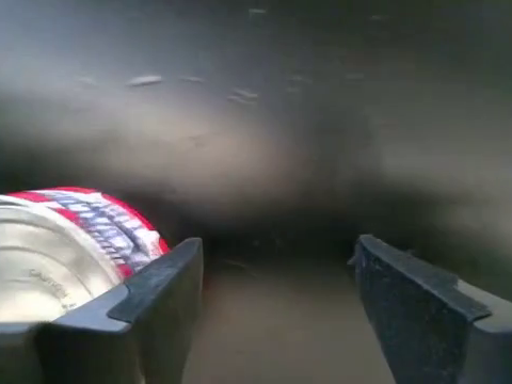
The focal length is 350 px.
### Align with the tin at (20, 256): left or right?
left

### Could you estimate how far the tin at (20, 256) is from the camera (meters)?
0.097

